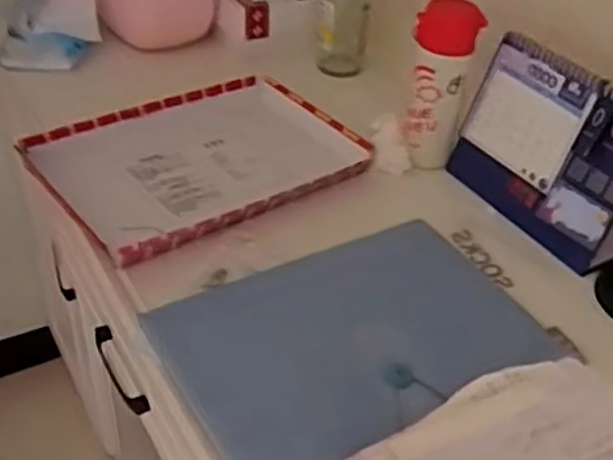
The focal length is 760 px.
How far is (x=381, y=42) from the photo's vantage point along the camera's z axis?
40.86 inches

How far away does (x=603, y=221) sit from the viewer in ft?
2.466

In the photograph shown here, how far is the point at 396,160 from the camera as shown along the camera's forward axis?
0.907 meters

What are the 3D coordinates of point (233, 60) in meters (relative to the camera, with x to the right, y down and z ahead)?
(-0.106, -0.244, 1.110)

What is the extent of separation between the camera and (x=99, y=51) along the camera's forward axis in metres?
1.104

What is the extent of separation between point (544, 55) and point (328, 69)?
1.215ft

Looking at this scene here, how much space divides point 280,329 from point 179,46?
0.608 metres

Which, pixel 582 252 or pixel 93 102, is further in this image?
pixel 93 102

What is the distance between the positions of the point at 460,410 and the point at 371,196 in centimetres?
34.8

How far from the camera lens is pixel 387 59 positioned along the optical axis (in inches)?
41.89

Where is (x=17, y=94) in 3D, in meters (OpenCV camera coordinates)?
(-0.406, -0.190, 1.093)

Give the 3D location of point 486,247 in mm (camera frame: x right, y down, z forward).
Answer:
(191, 19, 804)

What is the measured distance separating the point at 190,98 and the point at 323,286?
0.404 m

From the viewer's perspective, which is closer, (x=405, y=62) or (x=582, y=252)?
(x=582, y=252)

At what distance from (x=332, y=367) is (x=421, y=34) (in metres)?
0.398

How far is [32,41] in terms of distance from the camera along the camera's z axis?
1055mm

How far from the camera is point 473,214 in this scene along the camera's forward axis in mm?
838

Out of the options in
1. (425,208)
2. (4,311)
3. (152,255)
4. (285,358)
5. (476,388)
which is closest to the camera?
(476,388)

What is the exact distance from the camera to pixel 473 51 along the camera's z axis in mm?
831

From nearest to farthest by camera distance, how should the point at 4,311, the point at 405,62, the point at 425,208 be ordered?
the point at 425,208 < the point at 405,62 < the point at 4,311

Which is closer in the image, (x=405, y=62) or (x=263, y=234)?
(x=263, y=234)

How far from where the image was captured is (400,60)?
1061 millimetres

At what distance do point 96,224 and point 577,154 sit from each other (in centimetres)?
50.8
